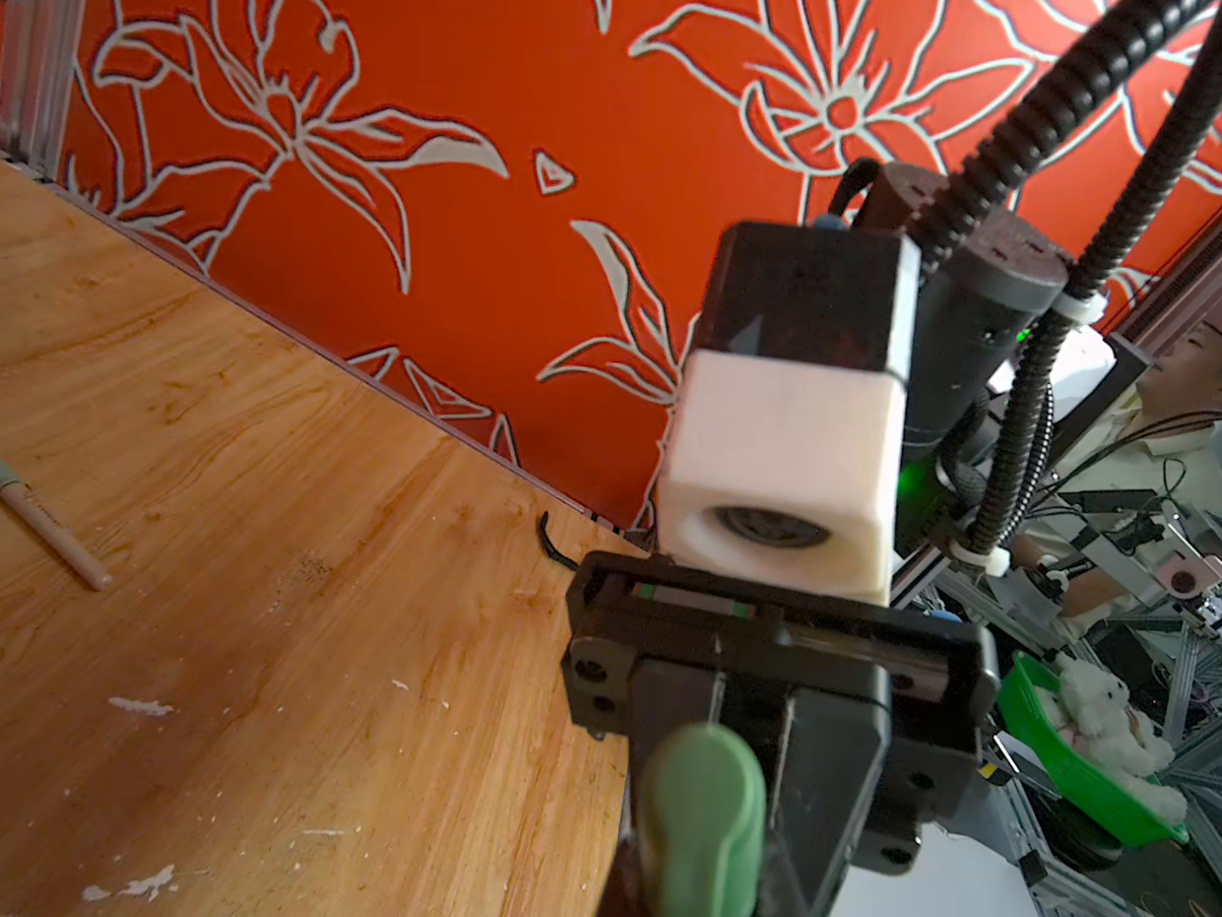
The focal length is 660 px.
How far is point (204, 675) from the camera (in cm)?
38.6
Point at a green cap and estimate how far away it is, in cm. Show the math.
Position in the image: (701, 842)
Edges: (646, 906), (755, 906)
Apparent size = 755 - 646 = 109 px
Physical size ≈ 1.2 cm
Depth = focal length × physical size / apparent size = 660 × 1.2 / 109 = 7.3 cm
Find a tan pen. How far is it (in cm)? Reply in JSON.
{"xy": [31, 515], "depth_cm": 38.6}
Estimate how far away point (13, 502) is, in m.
0.386
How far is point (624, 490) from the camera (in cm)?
81.7
